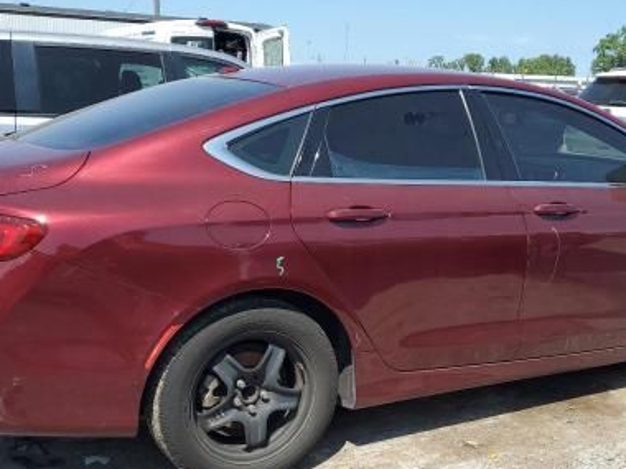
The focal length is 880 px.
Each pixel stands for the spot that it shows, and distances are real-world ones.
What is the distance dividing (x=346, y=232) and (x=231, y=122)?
2.03 ft

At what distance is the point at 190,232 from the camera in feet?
10.4

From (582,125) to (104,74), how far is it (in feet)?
13.6

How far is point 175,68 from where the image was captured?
7505mm

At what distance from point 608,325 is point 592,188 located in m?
0.69

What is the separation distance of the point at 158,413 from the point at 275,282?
2.12 ft

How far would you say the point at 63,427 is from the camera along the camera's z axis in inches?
124

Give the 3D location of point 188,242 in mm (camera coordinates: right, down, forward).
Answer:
(-442, 31, 3159)

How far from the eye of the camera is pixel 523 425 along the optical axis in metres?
4.19

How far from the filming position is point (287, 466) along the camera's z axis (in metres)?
3.54

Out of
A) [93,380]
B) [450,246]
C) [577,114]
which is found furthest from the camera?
[577,114]

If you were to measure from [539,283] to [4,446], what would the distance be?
2488 mm

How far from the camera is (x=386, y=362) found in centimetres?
366

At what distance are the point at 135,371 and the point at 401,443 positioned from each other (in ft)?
4.57

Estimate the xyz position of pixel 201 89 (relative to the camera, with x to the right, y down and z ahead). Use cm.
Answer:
(-49, -63, 392)

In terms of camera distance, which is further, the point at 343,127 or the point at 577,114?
the point at 577,114

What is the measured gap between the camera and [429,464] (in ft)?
12.3

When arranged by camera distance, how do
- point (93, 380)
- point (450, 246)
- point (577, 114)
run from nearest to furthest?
point (93, 380), point (450, 246), point (577, 114)

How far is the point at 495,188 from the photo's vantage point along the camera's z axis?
389 centimetres

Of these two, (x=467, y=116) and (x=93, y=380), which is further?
(x=467, y=116)

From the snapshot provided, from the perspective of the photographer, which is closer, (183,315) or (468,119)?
(183,315)

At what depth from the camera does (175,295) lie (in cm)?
314

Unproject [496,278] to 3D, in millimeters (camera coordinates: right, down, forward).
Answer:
(810, 196, 3839)
